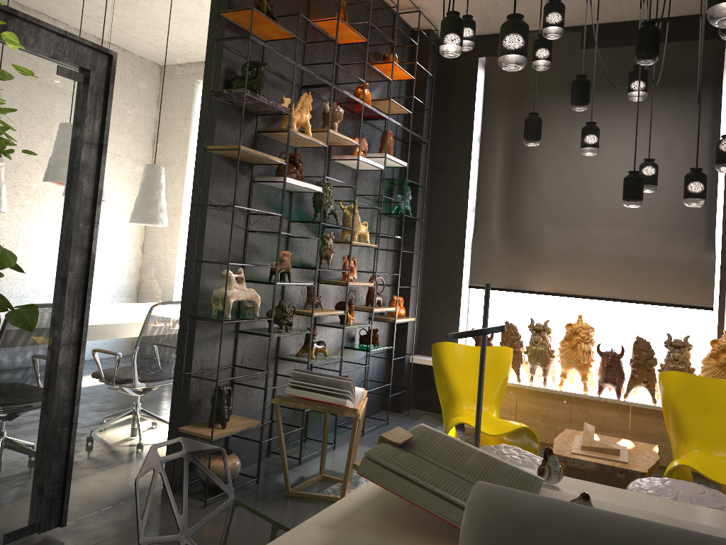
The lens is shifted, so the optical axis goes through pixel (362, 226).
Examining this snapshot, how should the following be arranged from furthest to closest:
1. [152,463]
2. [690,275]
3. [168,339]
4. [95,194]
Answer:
1. [690,275]
2. [168,339]
3. [95,194]
4. [152,463]

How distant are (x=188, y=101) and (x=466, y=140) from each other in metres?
3.50

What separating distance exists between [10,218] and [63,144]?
17.5 inches

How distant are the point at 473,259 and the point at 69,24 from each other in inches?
174

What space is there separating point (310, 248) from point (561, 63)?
3.20 meters

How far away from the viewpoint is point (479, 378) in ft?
6.71

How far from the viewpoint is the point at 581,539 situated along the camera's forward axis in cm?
115

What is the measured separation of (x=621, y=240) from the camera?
5.77 metres

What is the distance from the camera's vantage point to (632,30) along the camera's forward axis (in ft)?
19.3

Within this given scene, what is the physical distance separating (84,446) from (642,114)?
523cm

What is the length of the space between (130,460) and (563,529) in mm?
2937

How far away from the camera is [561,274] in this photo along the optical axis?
597 centimetres

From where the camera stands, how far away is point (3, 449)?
9.33 ft

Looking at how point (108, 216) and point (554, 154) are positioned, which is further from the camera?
point (554, 154)

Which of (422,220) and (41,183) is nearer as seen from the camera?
(41,183)

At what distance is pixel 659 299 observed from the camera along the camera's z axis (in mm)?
5587

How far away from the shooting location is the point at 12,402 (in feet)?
9.41

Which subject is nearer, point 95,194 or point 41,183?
point 41,183

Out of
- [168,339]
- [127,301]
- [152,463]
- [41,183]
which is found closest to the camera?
[152,463]

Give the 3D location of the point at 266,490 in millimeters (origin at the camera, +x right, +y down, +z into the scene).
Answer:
(-604, 1639, 3913)

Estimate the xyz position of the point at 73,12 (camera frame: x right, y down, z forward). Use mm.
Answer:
(-1399, -1036, 3029)

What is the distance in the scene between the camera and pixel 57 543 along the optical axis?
300cm

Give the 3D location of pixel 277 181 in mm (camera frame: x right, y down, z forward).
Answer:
(-564, -301, 4139)
